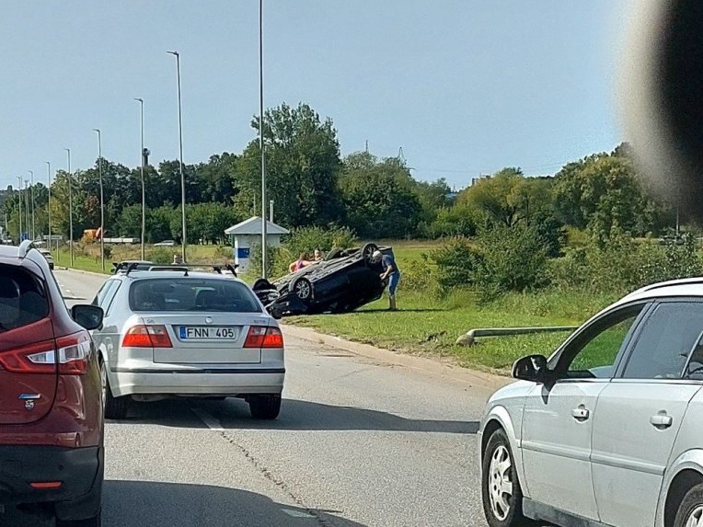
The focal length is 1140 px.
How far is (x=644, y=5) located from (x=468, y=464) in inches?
473

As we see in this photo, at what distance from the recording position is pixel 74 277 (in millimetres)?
65082

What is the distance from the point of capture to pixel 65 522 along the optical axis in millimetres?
6195

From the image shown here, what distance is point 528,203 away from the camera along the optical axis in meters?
74.7

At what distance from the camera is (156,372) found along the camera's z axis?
10967 millimetres

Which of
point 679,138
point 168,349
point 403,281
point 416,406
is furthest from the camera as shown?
point 403,281

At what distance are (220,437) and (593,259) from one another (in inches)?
882

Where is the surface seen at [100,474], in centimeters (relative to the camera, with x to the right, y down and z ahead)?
(-134, 113, 610)

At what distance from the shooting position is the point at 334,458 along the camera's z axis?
31.7 ft

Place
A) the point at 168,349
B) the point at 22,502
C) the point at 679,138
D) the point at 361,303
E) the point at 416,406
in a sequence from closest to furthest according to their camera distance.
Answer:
the point at 22,502
the point at 168,349
the point at 416,406
the point at 679,138
the point at 361,303

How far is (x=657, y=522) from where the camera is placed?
5119 mm

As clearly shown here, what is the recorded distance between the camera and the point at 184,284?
11.9 metres

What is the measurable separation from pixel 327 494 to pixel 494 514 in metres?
1.52

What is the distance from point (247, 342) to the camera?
36.8 ft

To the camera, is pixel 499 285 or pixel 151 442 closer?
pixel 151 442

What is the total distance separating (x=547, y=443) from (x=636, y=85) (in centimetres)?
1529

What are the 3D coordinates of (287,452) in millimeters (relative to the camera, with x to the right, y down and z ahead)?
(-555, 1643, 9892)

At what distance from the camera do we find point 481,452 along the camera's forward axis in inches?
294

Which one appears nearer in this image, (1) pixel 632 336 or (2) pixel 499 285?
(1) pixel 632 336

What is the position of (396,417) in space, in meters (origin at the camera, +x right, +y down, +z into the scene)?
(0.48, 1.67, 12.41)

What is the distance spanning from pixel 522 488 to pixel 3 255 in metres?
3.27

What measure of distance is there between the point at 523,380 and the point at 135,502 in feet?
9.35

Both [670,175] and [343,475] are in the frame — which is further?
[670,175]
